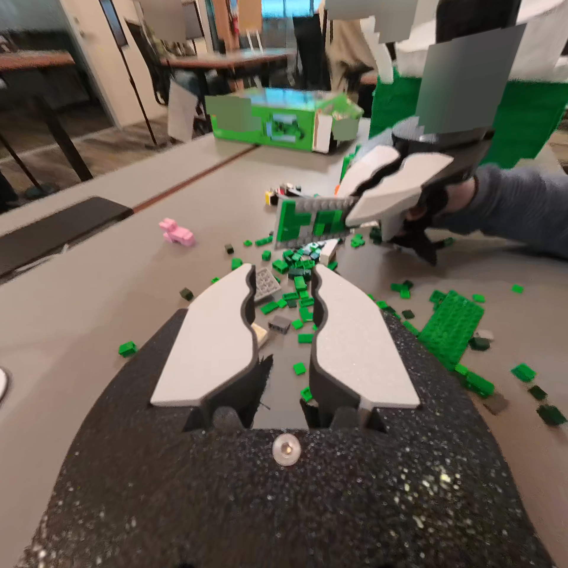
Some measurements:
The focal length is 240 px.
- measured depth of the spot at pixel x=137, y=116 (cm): 342.3
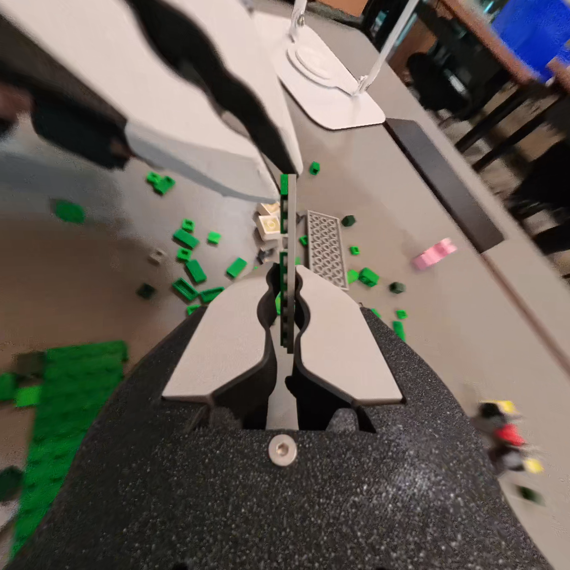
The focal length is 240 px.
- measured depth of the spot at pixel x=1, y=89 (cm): 9.4
